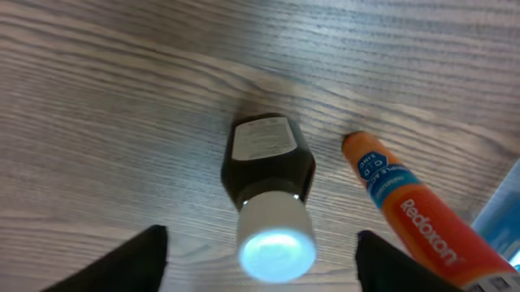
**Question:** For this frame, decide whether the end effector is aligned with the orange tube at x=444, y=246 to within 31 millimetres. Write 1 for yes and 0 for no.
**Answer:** 0

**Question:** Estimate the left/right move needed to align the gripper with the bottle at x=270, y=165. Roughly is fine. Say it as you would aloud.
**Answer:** five millimetres right

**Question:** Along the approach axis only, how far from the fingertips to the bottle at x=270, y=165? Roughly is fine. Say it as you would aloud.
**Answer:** thirty-six millimetres

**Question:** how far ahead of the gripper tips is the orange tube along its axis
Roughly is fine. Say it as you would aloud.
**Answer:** six millimetres

